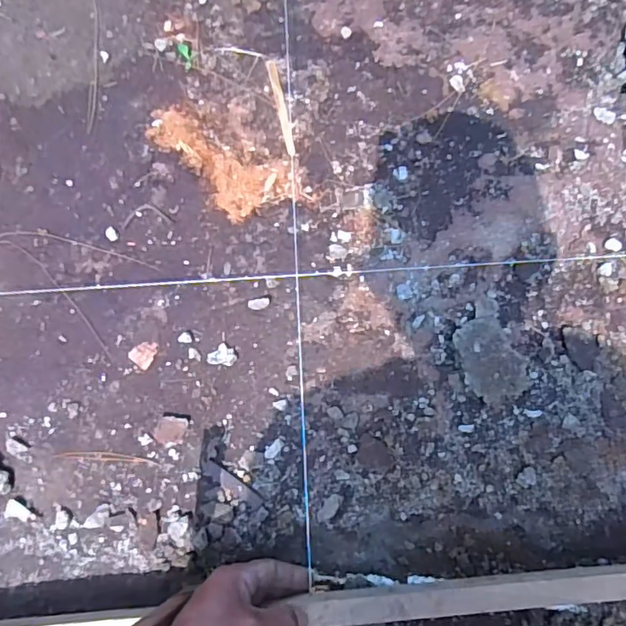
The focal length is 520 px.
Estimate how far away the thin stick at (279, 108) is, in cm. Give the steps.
Endpoints: (270, 59), (293, 157)
Real span ≈ 11.2 cm
Span in the image = √((293 − 270)² + (157 − 59)²) = 101 px
Distance from the camera = focal length × real span / span in the image = 520 × 11.2 / 101 = 57.7 cm
